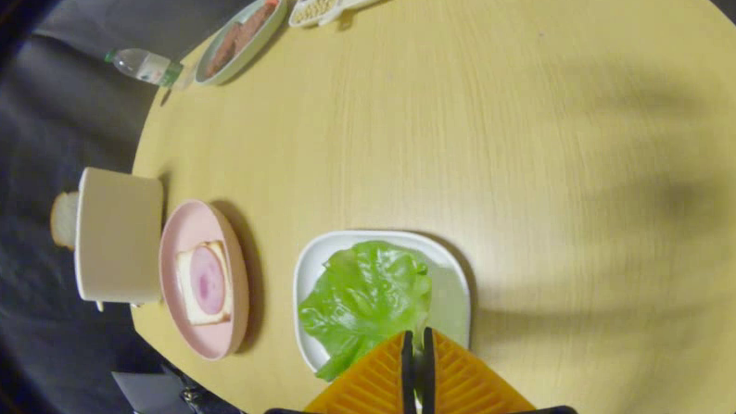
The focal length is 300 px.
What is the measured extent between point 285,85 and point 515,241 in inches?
12.05

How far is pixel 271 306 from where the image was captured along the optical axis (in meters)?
0.279

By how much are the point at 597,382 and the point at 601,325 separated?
0.052 metres

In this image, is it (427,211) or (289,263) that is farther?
(289,263)

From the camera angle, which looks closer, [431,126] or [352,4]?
[431,126]

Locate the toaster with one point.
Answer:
[119, 236]

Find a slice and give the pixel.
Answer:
[64,219]

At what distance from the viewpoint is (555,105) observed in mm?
173

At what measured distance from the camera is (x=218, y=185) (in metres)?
0.355

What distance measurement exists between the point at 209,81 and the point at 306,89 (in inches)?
8.36

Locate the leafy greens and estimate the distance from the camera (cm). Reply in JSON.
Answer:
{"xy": [366, 303], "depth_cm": 17.4}

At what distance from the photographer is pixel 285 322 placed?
0.267 metres

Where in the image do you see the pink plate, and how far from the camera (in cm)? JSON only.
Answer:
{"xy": [181, 319], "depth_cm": 35.3}

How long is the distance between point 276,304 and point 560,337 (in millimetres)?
246

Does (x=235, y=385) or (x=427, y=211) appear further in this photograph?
(x=235, y=385)

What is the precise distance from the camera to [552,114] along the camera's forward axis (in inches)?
6.84

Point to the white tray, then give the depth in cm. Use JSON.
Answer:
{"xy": [452, 269], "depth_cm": 18.5}

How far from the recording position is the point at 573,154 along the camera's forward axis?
0.163 meters

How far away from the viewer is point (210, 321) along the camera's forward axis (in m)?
0.309

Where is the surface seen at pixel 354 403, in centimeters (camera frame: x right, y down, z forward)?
(-0.8, 7.3, 8.1)

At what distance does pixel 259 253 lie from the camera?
29.5 cm

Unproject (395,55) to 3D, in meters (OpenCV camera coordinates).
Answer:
(0.019, -0.163, 0.251)
